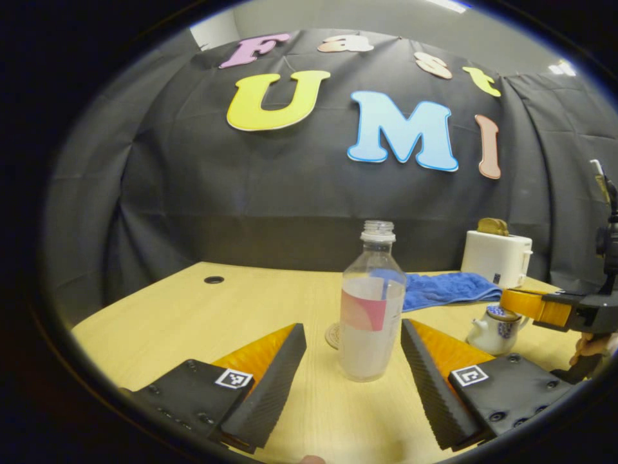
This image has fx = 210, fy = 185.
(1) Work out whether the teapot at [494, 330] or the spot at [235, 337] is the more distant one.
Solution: The spot at [235, 337]
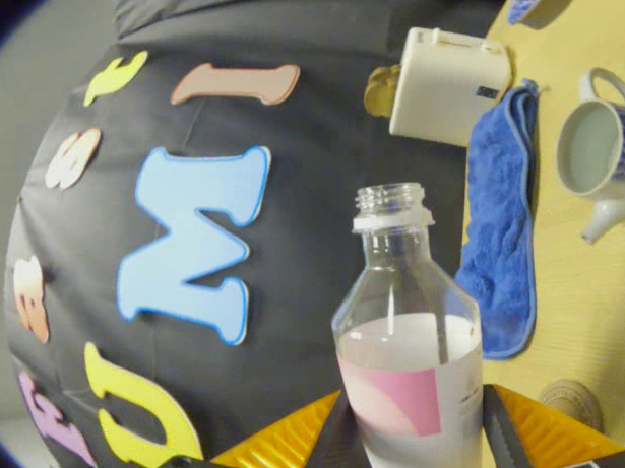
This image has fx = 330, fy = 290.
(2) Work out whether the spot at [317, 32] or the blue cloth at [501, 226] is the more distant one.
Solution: The spot at [317, 32]
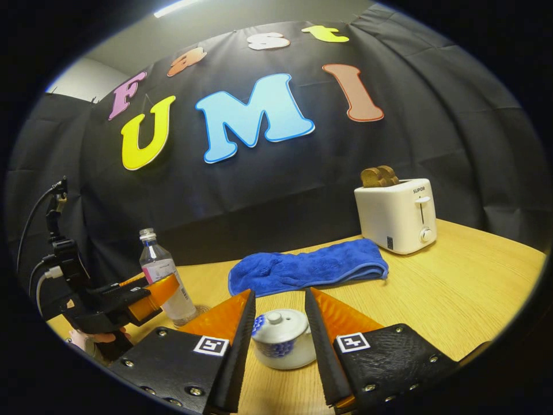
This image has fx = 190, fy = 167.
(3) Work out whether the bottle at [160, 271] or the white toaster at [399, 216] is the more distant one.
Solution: The white toaster
